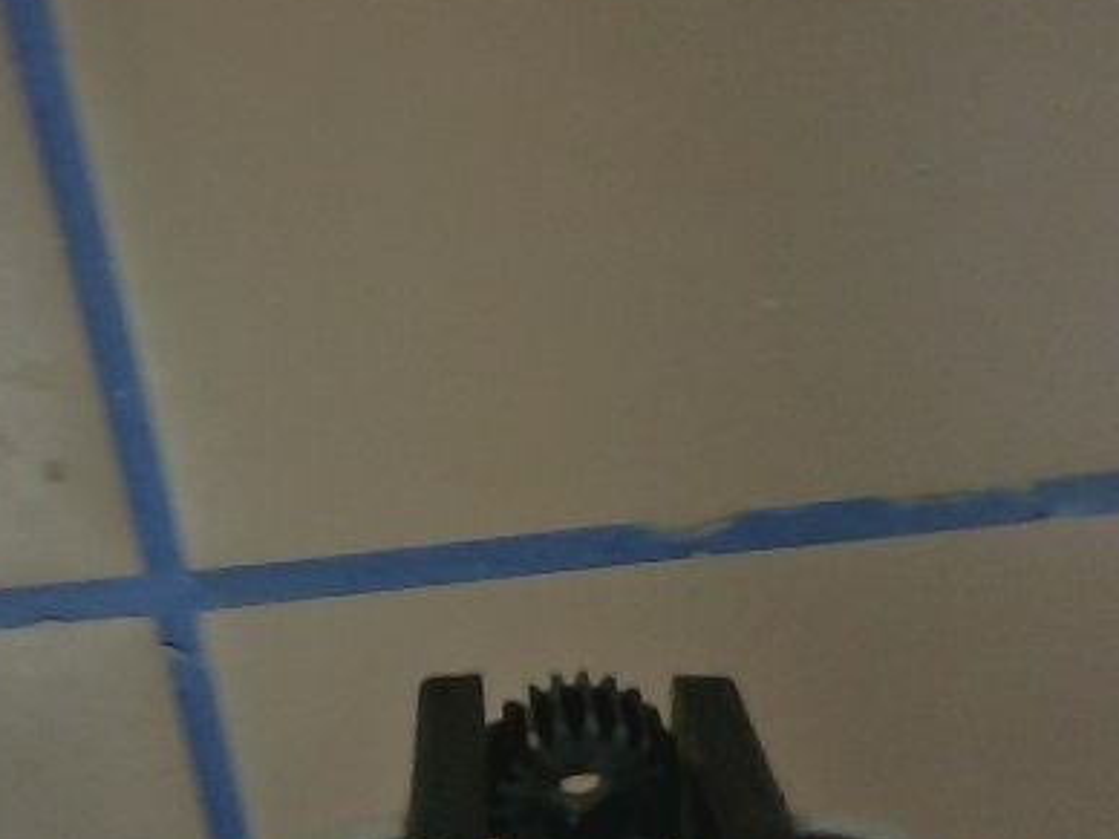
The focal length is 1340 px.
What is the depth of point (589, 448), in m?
0.287
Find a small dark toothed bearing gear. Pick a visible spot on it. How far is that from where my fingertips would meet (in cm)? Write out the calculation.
Where the fingertips would meet: pixel (577, 762), depth ≈ 16.0 cm
Small dark toothed bearing gear: pixel (584, 777), depth ≈ 13.6 cm
Forward = object depth − fingertip depth = 13.6 − 16.0 = -2.4 cm
Right of the fingertips ≈ -0.1 cm
Down from the fingertips ≈ -0.7 cm
Straight-line distance = √(forward² + right² + down²) = √((-2.4)² + (-0.1)² + (-0.7)²) = 2.5 cm
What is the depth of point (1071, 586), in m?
0.294
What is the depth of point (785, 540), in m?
0.292
